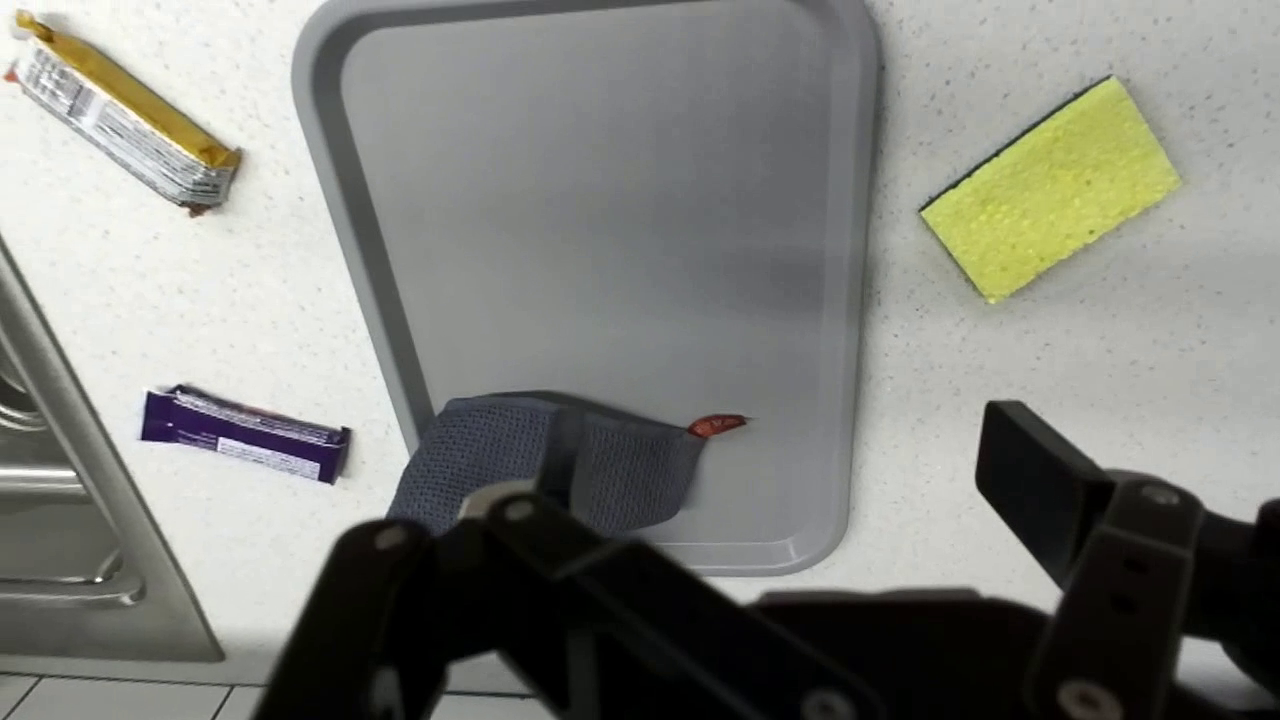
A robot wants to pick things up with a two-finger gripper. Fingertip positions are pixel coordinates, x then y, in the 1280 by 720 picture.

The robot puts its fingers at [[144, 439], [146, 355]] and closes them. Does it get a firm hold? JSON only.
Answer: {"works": false, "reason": "slips"}

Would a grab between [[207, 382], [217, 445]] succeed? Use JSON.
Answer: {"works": true}

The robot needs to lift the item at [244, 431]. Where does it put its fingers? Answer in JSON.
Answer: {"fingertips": [[261, 471], [308, 398]]}

